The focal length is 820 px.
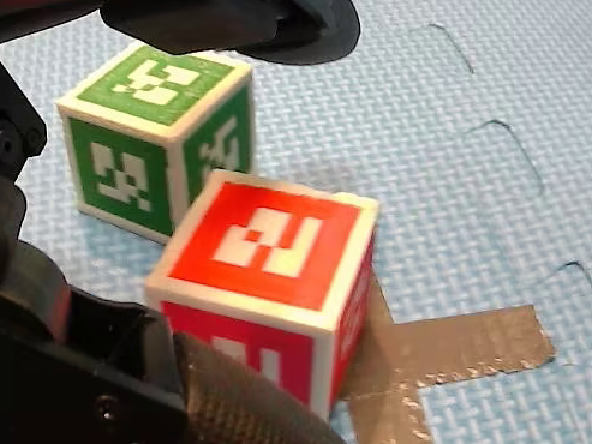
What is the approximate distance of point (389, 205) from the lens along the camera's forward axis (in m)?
0.202

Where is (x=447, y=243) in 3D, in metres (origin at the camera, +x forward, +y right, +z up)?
(0.192, 0.036, -0.005)

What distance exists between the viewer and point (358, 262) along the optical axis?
0.444 ft

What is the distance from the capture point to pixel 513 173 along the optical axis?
0.211 meters

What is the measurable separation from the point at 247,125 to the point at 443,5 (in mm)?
125

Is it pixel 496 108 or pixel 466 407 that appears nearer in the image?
pixel 466 407

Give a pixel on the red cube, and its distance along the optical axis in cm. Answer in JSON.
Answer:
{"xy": [265, 274], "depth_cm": 13.3}

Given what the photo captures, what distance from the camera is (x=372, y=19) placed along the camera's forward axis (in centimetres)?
27.3

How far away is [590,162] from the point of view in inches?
8.45

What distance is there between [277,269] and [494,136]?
0.112 m

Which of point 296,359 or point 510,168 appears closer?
point 296,359

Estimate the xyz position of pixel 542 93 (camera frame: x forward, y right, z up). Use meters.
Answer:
(0.240, 0.077, 0.040)

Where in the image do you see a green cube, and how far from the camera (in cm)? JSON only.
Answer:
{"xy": [157, 133], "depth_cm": 16.5}

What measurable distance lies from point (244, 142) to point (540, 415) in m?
0.093

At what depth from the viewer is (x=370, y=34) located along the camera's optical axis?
26.5 centimetres

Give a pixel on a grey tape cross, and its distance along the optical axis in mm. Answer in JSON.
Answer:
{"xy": [464, 351], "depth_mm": 167}

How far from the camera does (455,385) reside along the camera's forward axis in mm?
161

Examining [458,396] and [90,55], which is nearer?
[458,396]

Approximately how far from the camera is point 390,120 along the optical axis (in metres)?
0.228
